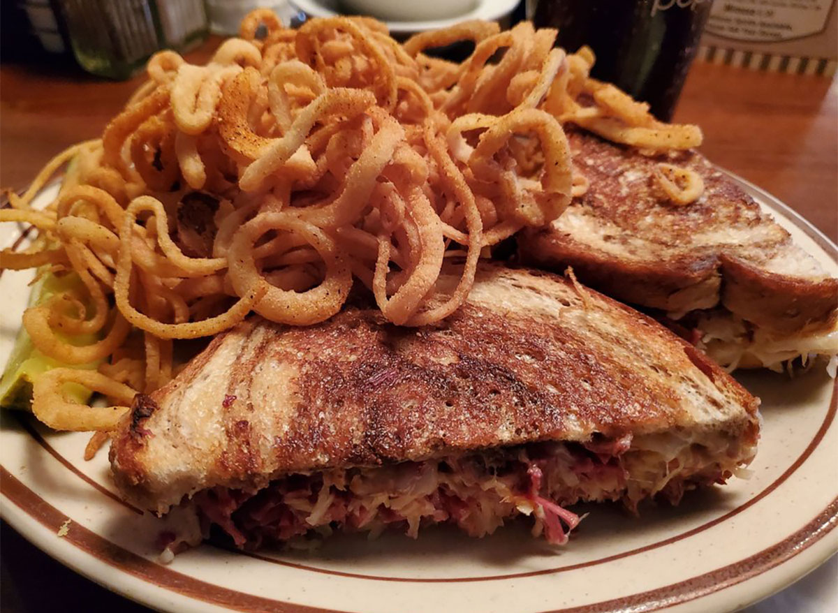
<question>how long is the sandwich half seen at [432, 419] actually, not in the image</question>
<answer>approx. 0.145 m</answer>
